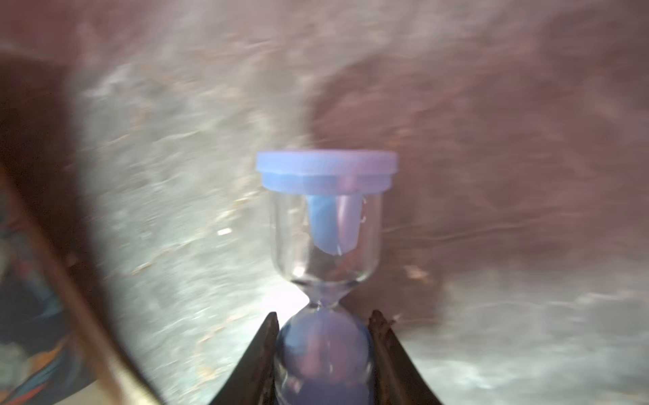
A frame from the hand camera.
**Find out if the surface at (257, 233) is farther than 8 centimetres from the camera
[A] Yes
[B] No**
A

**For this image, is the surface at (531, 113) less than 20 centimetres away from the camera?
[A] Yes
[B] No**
A

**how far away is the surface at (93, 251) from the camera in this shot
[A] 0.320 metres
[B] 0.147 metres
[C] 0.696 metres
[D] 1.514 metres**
B

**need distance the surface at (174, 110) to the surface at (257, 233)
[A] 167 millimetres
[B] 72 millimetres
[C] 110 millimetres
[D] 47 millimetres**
B

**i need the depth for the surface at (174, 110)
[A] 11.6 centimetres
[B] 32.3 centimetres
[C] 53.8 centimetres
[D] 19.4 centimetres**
A

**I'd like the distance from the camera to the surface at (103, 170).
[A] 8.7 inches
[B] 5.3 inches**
B

